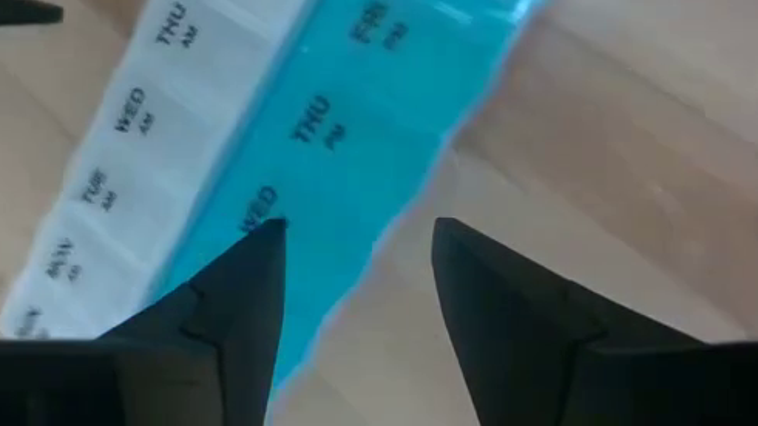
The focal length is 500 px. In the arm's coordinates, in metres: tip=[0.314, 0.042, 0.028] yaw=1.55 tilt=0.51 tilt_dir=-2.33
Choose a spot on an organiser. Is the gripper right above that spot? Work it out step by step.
Organiser: pixel (328, 164)
Going straight down, the gripper lands at: (375, 226)
Gap right in the picture ≈ -0.011 m
Gap up in the picture ≈ 0.015 m
Picture right, in the arm's axes = (cos(yaw), sin(yaw)) = (cos(1.55), sin(1.55)) = (0.021, 1.000)
Picture up, in the arm's axes = (-sin(yaw), cos(yaw)) = (-1.000, 0.021)
Move = gap right · picture right + gap up · picture up = -0.011 · (0.021, 1.000) + 0.015 · (-1.000, 0.021) = (-0.015, -0.011) m
Goal = tip + move = (0.314, 0.042) + (-0.015, -0.011) = (0.299, 0.031) m
Length of the move = √((-0.015)² + (-0.011)²) = 0.019 m
Lined up (within 0.02 m)? 0.019 < 0.02, so yes
